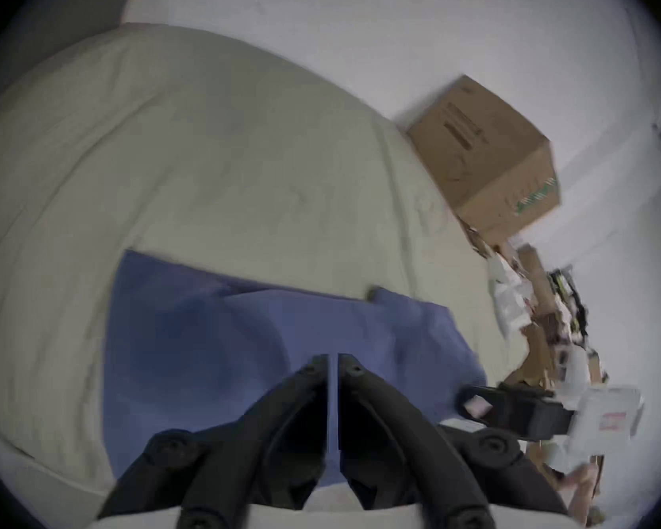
In this picture, how far from the camera is the spot at pixel (411, 141), in centimeters? No need to be exact.
~102 cm
Let me know the depth of the spot at pixel (476, 403). In centimeters, please. No need to be exact.
~16 cm
Which of the spot at pixel (255, 185) and the spot at pixel (189, 267) is at the greater distance from the camera?
The spot at pixel (255, 185)
Out of the spot at pixel (304, 320) and the spot at pixel (351, 363), which one is the farther away?
The spot at pixel (304, 320)
For the log: distance between the spot at pixel (439, 197) and the spot at pixel (304, 320), in centimeters? No need to be exact.
~75 cm
What's the depth to the spot at pixel (439, 197), in centimeters? No need to be exact.
~74 cm
Next, the distance between the spot at pixel (351, 363) and the spot at pixel (255, 185). In centimeters, please. No need to be exact.
~22 cm
